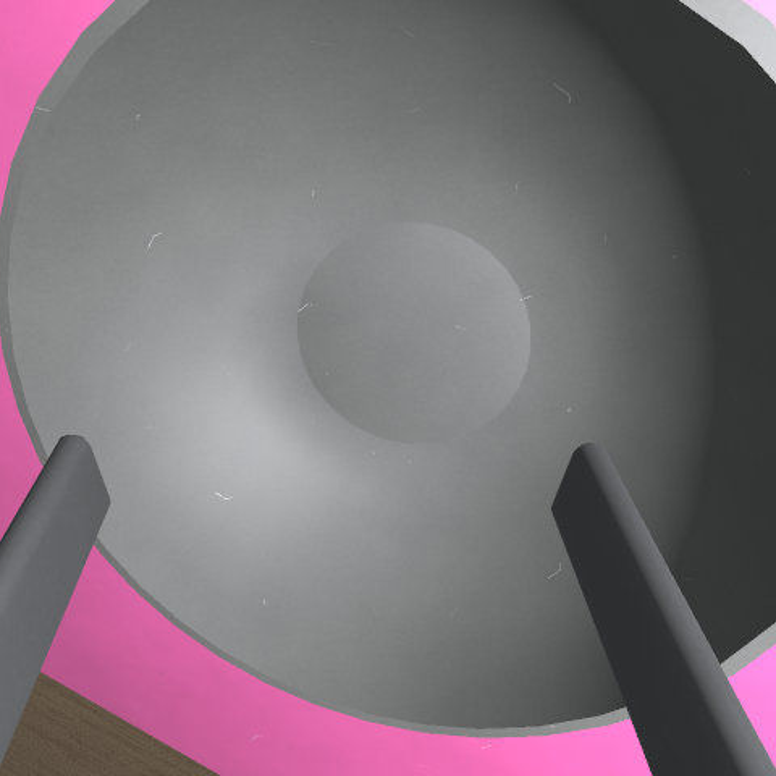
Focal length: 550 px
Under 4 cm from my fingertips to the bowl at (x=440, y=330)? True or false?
False.

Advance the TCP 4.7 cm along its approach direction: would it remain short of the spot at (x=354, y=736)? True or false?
False.

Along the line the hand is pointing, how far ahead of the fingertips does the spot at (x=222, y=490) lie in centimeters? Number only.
4.1

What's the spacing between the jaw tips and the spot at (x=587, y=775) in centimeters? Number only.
19.1

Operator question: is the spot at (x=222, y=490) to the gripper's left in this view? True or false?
True.

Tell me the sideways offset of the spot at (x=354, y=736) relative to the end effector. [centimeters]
right: 0.8

